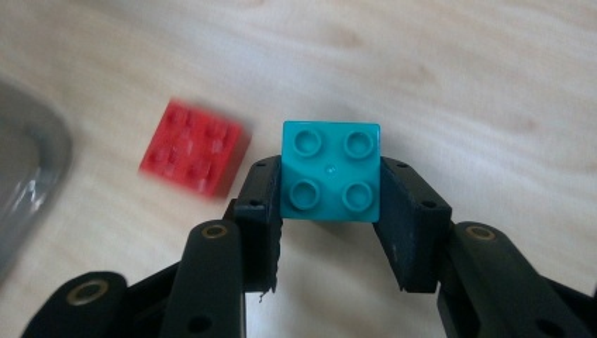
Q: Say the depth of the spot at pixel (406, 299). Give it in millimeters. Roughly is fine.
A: 122 mm
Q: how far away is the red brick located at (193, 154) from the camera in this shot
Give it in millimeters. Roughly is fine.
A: 117 mm
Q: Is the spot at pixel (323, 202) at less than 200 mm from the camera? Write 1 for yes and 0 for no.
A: 1
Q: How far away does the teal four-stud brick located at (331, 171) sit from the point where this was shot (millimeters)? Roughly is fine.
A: 96 mm
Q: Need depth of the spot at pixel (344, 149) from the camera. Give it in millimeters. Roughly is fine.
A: 95 mm
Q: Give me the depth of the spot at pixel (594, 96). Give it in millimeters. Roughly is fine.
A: 131 mm
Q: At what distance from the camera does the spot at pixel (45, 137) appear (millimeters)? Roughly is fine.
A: 140 mm
